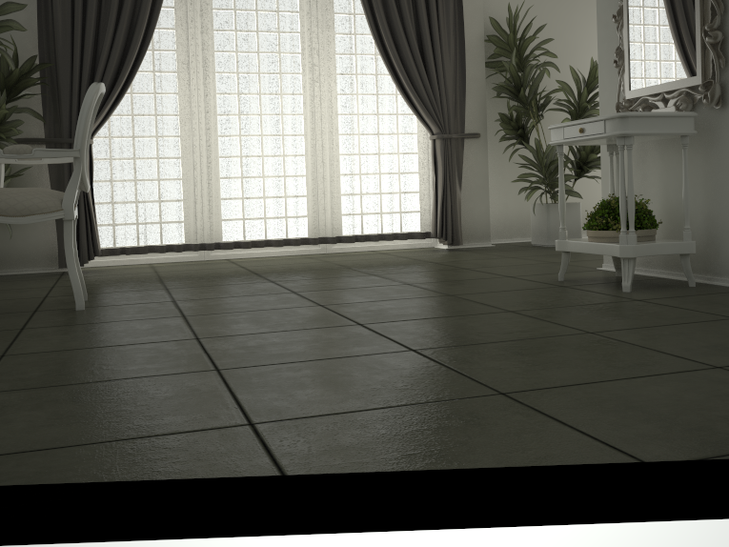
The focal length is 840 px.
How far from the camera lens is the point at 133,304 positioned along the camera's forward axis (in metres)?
4.04

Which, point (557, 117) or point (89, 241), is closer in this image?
point (89, 241)

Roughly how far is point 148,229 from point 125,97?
0.99 metres

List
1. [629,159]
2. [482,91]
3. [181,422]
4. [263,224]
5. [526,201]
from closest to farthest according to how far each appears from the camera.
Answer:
[181,422], [629,159], [263,224], [482,91], [526,201]

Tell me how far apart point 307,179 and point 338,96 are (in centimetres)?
72

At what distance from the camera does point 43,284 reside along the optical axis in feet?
17.3

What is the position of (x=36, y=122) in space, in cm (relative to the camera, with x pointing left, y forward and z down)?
(237, 614, -110)

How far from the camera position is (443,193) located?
6.72 meters

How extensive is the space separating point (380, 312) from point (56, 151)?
5.35 feet

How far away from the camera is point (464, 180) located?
7.12m

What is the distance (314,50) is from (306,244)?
1.55 metres

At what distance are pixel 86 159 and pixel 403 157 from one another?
3133 millimetres

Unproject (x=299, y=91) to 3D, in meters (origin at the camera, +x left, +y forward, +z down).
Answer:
(0.51, 6.63, -1.44)

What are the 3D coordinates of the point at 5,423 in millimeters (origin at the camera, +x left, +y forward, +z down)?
(792, 1921, 329)

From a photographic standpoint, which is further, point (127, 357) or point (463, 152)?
point (463, 152)

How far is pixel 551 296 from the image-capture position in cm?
369

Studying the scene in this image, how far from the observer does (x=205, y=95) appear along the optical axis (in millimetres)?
6373

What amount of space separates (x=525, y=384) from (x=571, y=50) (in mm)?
6244

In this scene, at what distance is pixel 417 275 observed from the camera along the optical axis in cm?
487

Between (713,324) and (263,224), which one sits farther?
(263,224)

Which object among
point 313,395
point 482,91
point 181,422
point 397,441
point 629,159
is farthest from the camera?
point 482,91

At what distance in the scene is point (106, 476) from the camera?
1.52 meters

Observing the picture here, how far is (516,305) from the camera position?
346 cm
